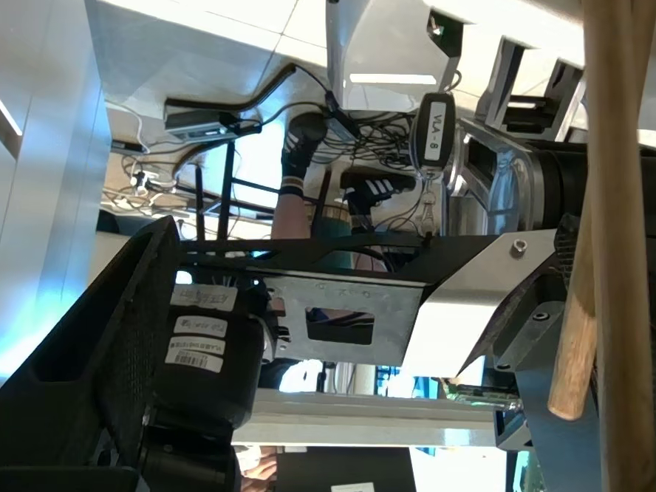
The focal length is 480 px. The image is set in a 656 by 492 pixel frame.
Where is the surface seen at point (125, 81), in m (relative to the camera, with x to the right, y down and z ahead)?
(-0.536, -0.434, 1.268)

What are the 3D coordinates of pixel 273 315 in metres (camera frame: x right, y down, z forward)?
(-0.043, 0.054, 0.373)

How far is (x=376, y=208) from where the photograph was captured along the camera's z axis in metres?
1.839

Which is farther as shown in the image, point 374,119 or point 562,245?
point 374,119

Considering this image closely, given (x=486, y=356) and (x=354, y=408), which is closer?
(x=486, y=356)

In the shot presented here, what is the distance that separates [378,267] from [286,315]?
0.281 feet

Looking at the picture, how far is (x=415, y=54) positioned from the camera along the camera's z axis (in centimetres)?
63.8

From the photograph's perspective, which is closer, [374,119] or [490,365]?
[490,365]

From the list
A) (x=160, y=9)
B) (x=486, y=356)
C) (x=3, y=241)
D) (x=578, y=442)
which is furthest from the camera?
(x=160, y=9)

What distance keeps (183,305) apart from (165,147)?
145.1 cm

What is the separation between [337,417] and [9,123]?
81.8 centimetres

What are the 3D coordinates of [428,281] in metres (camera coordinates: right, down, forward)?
(0.066, 0.024, 0.321)

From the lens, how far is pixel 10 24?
55.4cm

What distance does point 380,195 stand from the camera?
1.757 meters

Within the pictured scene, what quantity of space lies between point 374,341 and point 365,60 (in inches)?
16.93

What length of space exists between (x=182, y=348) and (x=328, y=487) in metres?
0.733

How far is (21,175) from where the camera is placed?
2.176 ft

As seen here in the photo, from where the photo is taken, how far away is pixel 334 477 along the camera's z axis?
3.101 feet

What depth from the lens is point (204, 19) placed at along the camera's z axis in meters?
1.001

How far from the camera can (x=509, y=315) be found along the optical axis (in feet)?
1.177

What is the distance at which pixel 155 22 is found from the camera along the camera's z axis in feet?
3.361

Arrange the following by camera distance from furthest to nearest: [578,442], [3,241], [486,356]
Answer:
[3,241]
[486,356]
[578,442]

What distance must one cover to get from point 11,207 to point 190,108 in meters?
0.823
